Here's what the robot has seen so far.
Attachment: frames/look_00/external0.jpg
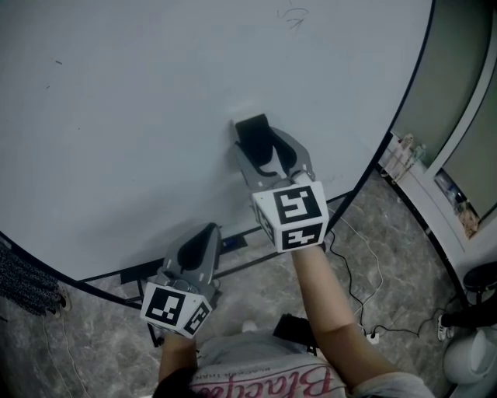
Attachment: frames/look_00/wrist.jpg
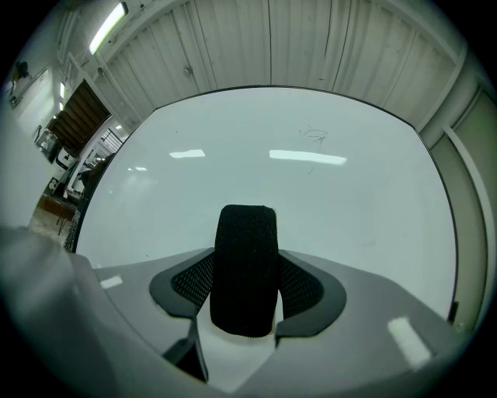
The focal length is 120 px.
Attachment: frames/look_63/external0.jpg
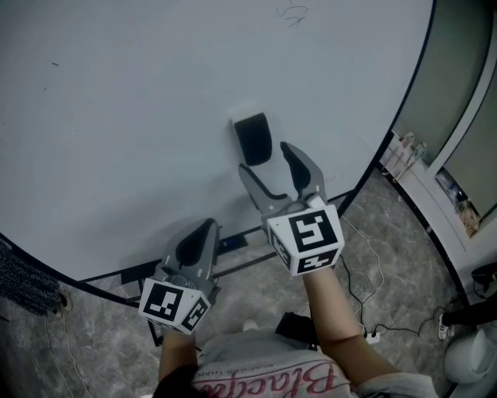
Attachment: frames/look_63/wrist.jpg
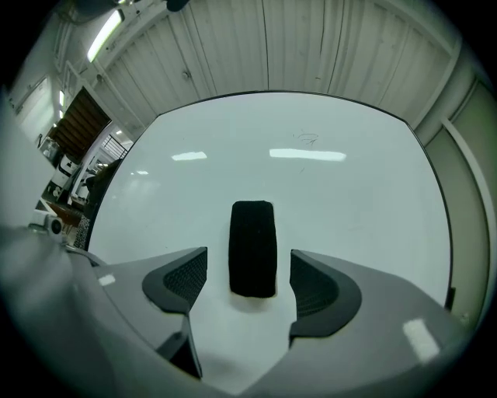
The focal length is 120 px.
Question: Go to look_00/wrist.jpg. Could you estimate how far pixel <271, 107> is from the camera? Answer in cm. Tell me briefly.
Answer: Looks like 21.1 cm.

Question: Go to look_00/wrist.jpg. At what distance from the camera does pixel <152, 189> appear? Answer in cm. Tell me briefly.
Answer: Pixel <152, 189> sits about 17.6 cm away.

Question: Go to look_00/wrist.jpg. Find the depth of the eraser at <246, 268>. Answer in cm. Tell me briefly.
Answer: Looks like 8.1 cm.

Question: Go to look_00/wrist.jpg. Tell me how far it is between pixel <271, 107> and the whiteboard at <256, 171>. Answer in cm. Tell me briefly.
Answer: Just about 17.2 cm.

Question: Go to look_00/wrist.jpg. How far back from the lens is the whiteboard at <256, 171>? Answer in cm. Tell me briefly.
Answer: I'd estimate 15.0 cm.

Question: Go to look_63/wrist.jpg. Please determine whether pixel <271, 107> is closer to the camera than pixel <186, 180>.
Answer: No.

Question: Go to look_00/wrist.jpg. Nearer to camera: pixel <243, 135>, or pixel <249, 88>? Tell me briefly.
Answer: That's pixel <243, 135>.

